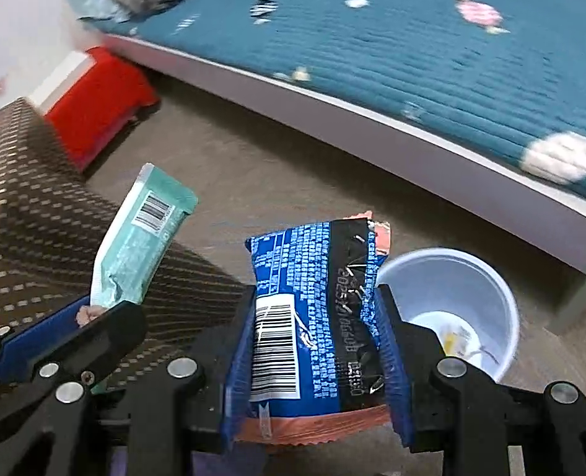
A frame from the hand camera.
blue snack packet visible:
Yes.
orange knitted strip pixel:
Not in frame.
camera depth of the bed at pixel (440, 23):
54.6 cm.
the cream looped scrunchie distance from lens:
No cream looped scrunchie visible.
pale blue bin (x, y):
(446, 290)
